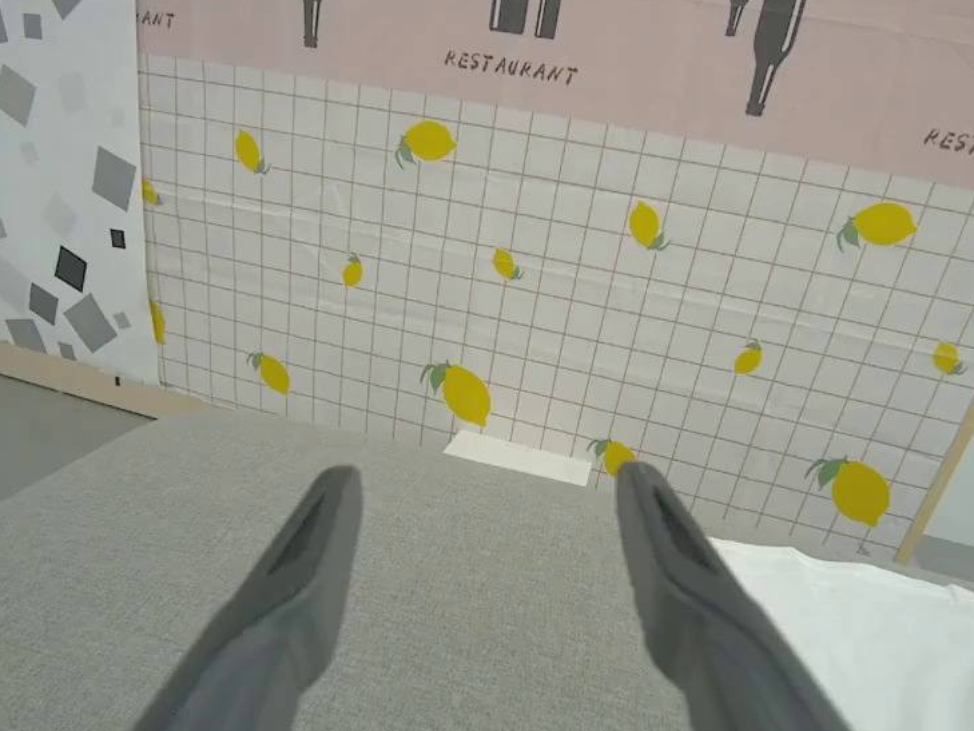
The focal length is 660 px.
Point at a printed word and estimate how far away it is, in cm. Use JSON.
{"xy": [488, 63], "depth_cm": 84.2}
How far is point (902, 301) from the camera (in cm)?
81.9
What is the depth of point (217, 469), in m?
0.468
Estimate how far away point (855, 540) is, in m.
0.960
